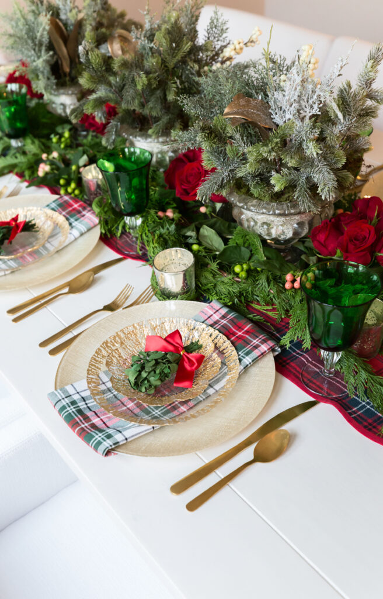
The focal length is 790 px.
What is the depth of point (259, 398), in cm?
112.7
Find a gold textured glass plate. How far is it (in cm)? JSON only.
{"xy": [191, 429], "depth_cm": 109.7}
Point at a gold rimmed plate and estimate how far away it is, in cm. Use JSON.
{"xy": [177, 399], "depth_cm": 111.8}
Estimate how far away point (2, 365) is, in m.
1.237
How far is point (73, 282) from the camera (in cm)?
139.5
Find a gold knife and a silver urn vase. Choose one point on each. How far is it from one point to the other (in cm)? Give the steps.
Gold knife: at (240, 446), depth ≈ 107.3 cm
Silver urn vase: at (276, 218), depth ≈ 128.1 cm
Gap in the image plane ≈ 33.6 cm
Depth gap = 128.1 − 107.3 = 20.8 cm
Distance = √(gap in the image plane² + depth gap²) = √(33.6² + 20.8²) = 39.5 cm
